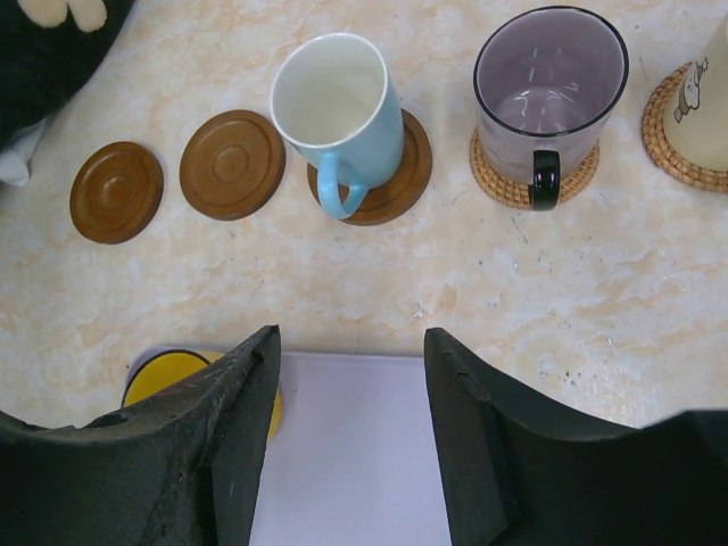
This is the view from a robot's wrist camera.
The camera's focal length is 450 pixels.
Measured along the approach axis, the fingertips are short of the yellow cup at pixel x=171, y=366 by 7.1 cm.
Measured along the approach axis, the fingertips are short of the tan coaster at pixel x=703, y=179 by 17.3 cm.
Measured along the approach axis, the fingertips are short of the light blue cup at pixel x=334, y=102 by 24.8 cm.
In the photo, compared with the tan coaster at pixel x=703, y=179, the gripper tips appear lower.
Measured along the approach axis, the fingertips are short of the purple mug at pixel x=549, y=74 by 23.9 cm.
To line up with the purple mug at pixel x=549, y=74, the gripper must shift right.
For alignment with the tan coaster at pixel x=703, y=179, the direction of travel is right.
